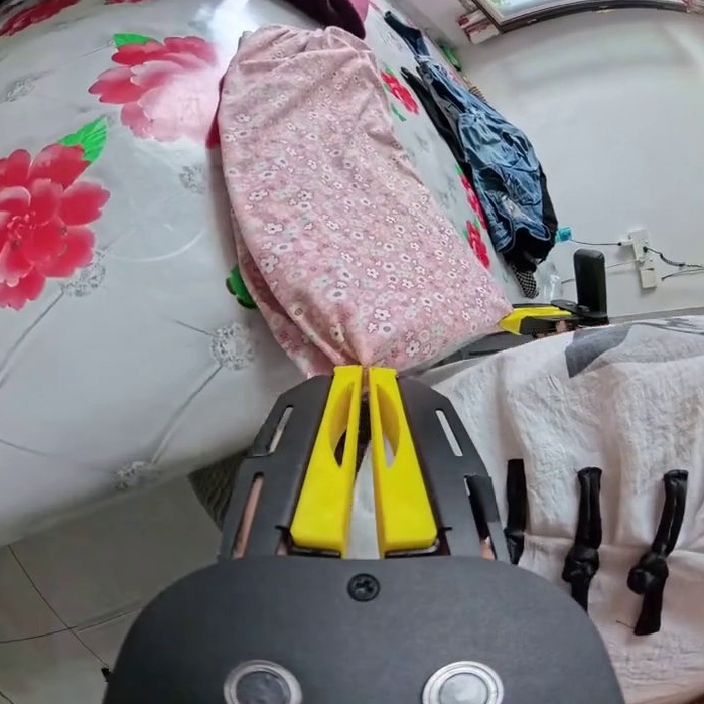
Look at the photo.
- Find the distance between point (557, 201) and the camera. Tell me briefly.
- Close to 128.0 cm.
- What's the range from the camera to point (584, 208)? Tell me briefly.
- 117.7 cm, roughly.
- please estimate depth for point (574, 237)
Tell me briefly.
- It's 126.7 cm away.
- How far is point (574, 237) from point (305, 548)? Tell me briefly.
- Looks like 191.5 cm.
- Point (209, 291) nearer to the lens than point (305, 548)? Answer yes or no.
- no
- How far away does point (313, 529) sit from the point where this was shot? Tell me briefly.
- Looks like 6.1 cm.
